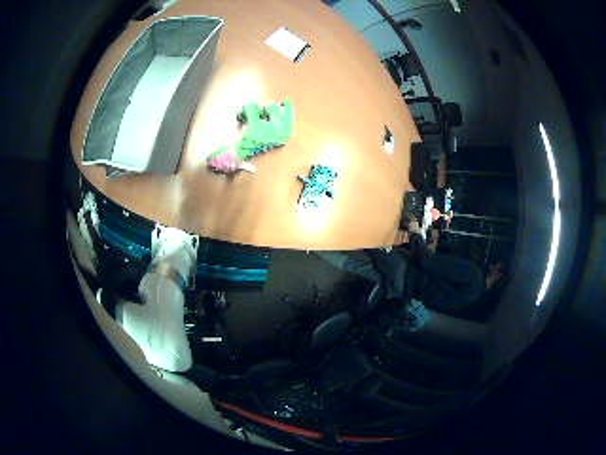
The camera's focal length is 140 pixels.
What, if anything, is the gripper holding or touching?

No gripper is clearly visible, so nothing can be seen being held or touched by it.

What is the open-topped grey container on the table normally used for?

Storing or holding items

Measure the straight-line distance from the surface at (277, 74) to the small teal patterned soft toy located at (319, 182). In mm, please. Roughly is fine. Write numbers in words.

Three hundred ninety-five millimetres.

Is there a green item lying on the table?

Yes, a green item is lying on the table.

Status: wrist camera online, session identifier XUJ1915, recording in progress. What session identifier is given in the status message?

XUJ1915

